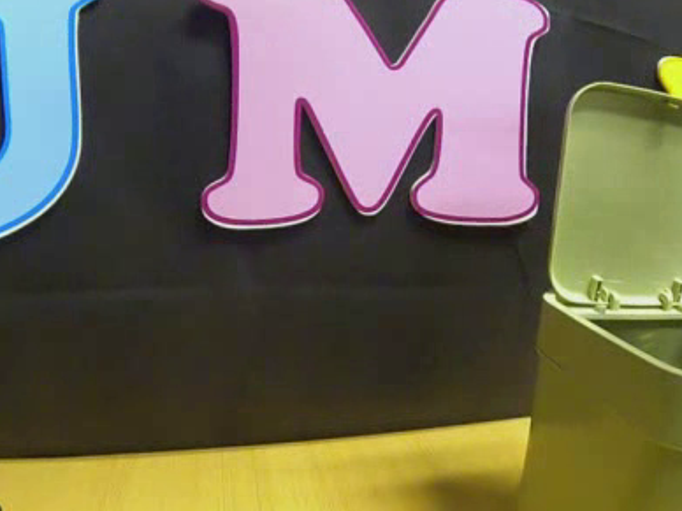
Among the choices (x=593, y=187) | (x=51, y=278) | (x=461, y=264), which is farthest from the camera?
(x=461, y=264)

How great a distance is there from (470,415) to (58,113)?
0.605 m

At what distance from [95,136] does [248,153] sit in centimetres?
13.8

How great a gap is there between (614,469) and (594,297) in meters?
0.168

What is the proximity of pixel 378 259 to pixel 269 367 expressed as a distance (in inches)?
6.93

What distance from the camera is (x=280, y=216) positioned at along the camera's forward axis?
0.528 metres

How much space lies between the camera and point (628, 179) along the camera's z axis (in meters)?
0.398

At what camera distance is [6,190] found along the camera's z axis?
0.436m

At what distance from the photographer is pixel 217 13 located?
17.94 inches

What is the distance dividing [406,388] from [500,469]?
15.9cm

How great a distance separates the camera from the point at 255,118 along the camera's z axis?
1.620 feet

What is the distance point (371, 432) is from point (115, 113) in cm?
49.8

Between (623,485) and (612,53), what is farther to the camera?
(612,53)

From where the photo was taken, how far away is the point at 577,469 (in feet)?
1.086

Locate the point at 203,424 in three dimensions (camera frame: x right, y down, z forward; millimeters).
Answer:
(-155, 213, 592)

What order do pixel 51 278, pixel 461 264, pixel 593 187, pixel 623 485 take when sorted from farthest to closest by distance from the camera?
1. pixel 461 264
2. pixel 51 278
3. pixel 593 187
4. pixel 623 485

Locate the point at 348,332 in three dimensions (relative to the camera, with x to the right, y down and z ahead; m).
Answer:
(0.009, 0.093, 0.595)

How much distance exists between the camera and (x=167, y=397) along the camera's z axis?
0.570 m

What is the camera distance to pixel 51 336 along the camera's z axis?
0.506m

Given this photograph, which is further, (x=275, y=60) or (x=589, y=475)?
(x=275, y=60)

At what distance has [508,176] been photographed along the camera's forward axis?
1.882 ft

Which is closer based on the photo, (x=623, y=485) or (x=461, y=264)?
(x=623, y=485)

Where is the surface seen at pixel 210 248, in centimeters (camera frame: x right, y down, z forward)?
(-12.2, -1.0, 52.3)
